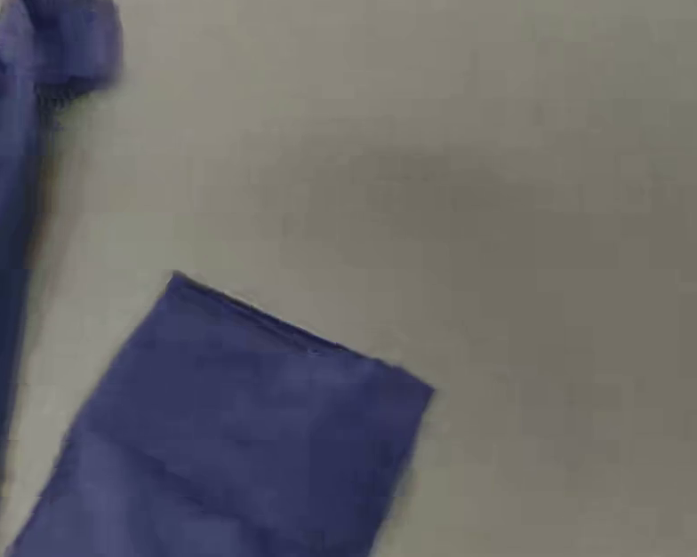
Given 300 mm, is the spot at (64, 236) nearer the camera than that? Yes
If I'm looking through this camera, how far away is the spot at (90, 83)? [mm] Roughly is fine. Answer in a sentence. The spot at (90, 83) sits 208 mm from the camera.
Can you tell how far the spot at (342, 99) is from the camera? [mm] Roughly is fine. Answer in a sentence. The spot at (342, 99) has a depth from the camera of 203 mm.
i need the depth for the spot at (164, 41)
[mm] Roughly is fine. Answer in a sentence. The camera is separated from the spot at (164, 41) by 227 mm.
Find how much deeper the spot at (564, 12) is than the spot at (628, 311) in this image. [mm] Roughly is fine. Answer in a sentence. Subtracting the depth of the spot at (628, 311) from that of the spot at (564, 12) gives 89 mm.
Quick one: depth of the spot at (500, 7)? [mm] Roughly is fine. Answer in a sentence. In camera coordinates, the spot at (500, 7) has a depth of 247 mm.
